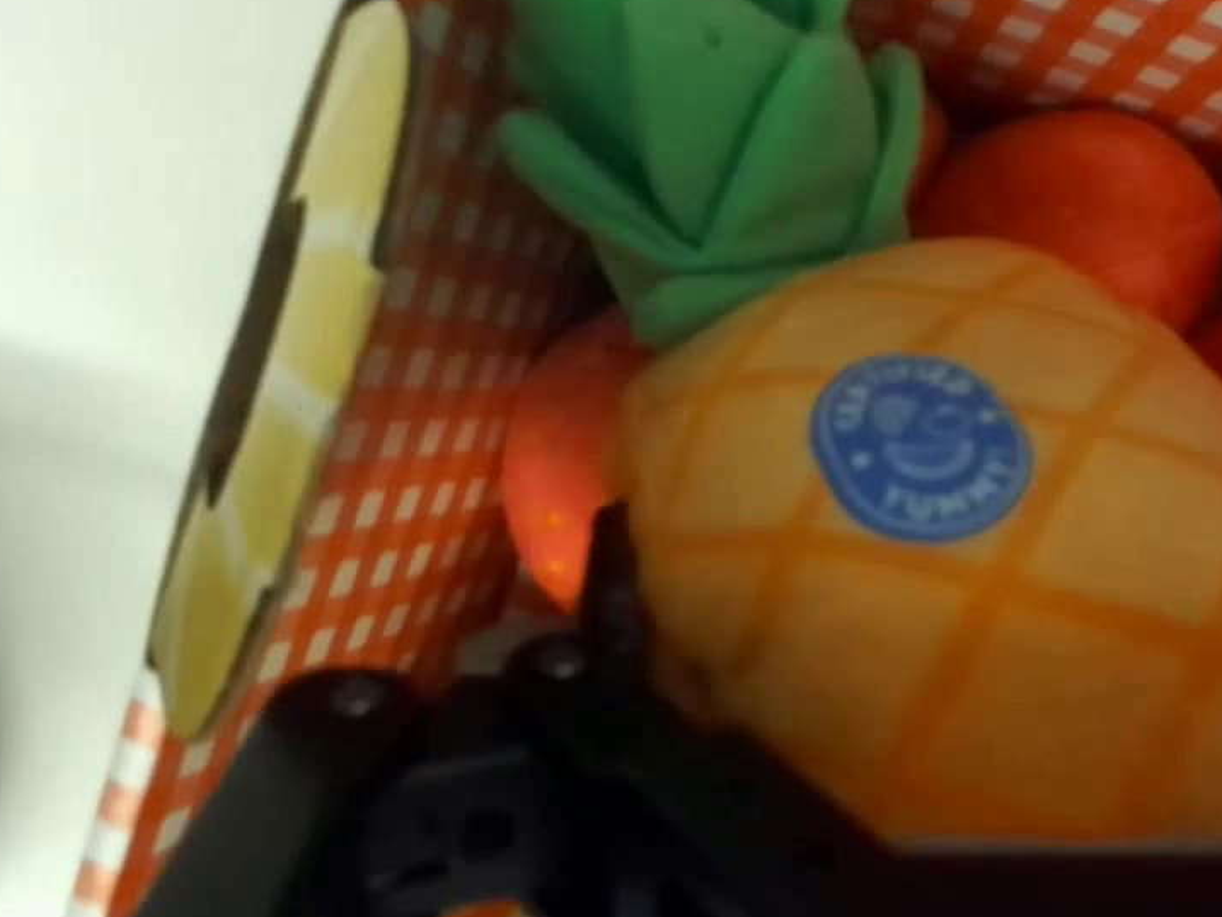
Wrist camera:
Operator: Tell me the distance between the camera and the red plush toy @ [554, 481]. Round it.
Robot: 19 centimetres.
